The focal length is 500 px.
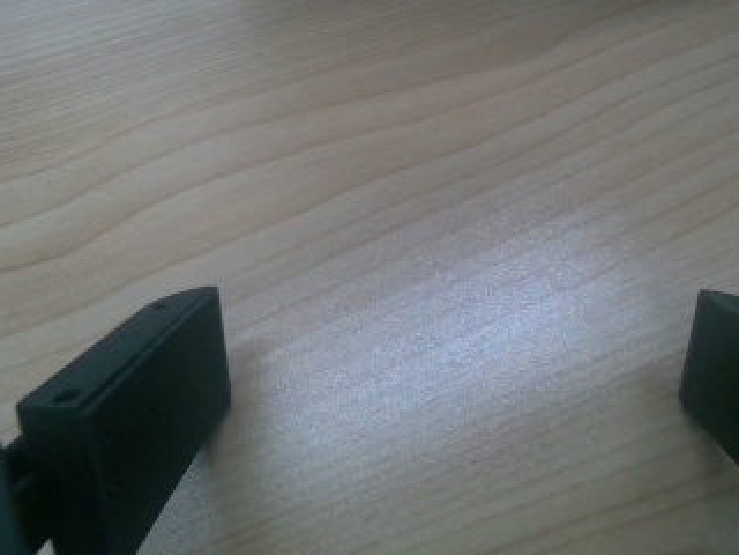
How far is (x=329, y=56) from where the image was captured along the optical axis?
6.8 cm

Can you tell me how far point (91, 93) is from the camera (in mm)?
67

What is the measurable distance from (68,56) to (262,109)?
3.0 centimetres

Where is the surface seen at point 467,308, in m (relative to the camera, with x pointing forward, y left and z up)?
(0.049, -0.010, -0.003)

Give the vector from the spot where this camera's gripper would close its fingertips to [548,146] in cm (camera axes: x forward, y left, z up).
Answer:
(-5.5, -0.2, 2.3)

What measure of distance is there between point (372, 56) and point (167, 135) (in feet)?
0.092

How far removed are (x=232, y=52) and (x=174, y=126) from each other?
14mm

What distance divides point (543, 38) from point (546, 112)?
0.56 inches

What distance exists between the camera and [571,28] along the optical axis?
0.067 m

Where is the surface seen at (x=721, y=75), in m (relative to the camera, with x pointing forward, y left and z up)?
(0.061, -0.046, 0.026)

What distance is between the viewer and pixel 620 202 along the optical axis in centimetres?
5.3

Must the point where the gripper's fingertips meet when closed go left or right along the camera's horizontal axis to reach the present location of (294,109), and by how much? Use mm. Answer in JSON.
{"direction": "left", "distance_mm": 28}

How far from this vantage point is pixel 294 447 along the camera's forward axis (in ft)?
0.146

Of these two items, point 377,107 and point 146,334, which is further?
point 377,107

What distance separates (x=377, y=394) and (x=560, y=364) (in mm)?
17

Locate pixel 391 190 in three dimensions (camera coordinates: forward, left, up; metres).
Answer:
(0.056, -0.003, 0.010)

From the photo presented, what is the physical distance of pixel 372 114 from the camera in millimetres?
62

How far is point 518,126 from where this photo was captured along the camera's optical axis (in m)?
0.060

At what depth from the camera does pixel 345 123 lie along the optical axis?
0.062 metres

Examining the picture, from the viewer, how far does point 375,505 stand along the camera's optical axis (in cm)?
4.2

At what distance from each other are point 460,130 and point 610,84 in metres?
0.021

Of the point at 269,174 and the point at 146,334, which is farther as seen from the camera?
the point at 269,174

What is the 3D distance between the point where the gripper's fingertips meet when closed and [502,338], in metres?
0.065
